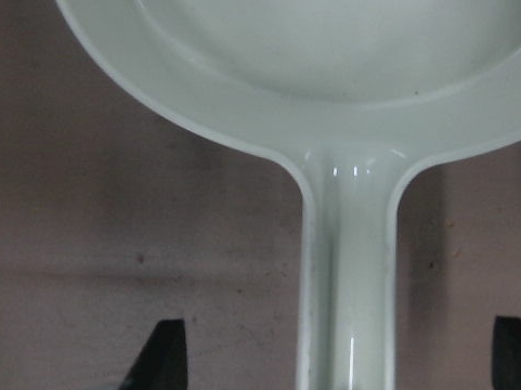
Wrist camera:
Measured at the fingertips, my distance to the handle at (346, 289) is 0.5 inches.
